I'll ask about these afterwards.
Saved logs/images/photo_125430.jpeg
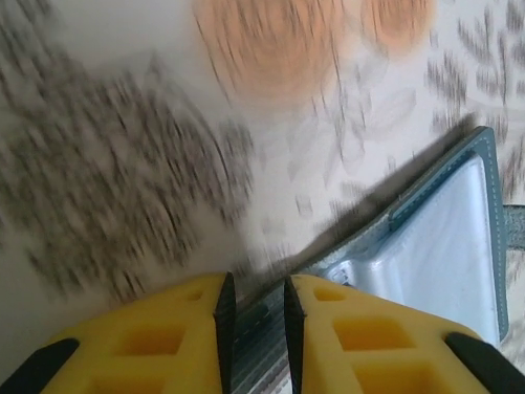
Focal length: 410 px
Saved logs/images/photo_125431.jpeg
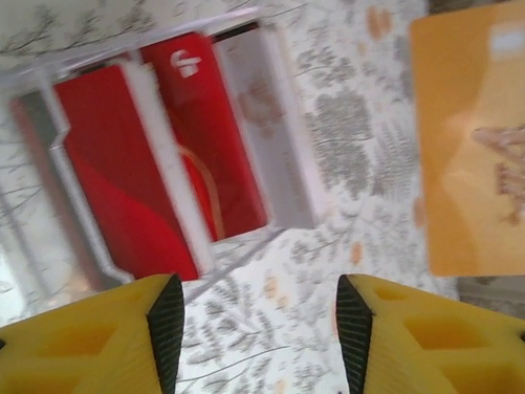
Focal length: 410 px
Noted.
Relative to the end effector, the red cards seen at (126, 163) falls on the left.
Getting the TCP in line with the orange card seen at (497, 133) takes 7.1 centimeters to the right and 2.1 centimeters up.
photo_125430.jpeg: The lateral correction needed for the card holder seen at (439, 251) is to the right.
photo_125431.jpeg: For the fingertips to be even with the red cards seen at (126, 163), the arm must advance 5.9 centimeters.
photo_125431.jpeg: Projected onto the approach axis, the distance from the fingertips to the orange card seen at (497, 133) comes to 4.2 centimeters.
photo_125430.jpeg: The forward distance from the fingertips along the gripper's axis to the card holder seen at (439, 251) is 3.2 centimeters.
